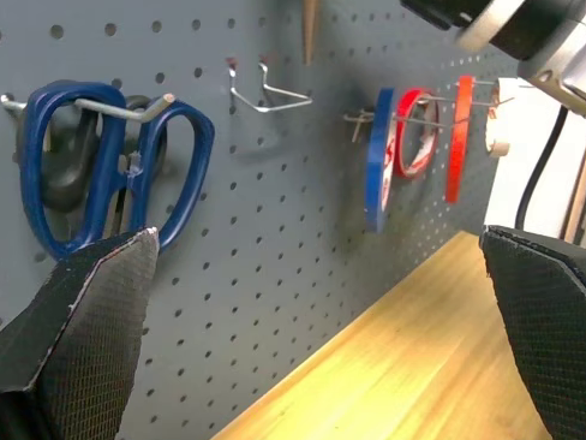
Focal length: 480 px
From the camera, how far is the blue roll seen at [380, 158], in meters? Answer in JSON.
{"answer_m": 0.32}
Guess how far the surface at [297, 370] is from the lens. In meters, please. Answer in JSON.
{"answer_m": 0.44}
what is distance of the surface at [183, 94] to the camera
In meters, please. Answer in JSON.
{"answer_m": 0.25}
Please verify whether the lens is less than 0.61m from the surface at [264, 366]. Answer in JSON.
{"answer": true}
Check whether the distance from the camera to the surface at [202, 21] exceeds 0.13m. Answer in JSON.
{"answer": true}
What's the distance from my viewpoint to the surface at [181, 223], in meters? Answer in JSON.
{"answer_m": 0.22}
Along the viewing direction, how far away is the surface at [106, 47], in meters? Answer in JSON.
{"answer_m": 0.21}
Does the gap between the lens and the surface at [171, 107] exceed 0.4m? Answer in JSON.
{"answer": false}
